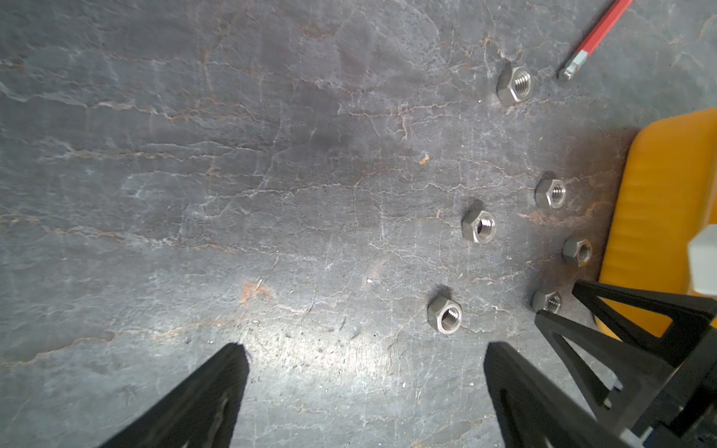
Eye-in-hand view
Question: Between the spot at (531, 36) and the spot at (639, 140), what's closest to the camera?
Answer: spot at (531, 36)

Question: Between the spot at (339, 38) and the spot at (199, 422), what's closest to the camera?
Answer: spot at (199, 422)

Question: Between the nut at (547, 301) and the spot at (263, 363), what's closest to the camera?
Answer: spot at (263, 363)

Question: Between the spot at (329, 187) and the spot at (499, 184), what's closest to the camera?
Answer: spot at (329, 187)

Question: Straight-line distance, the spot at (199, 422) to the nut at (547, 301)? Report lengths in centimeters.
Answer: 27

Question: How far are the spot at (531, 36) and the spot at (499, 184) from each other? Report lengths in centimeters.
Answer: 12

